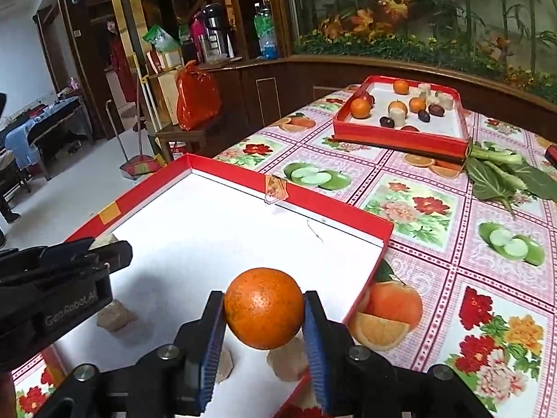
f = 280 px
true width of the orange at x=263, y=302 = 0.030 meters
the tray at x=442, y=137 vs the orange at x=263, y=302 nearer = The orange
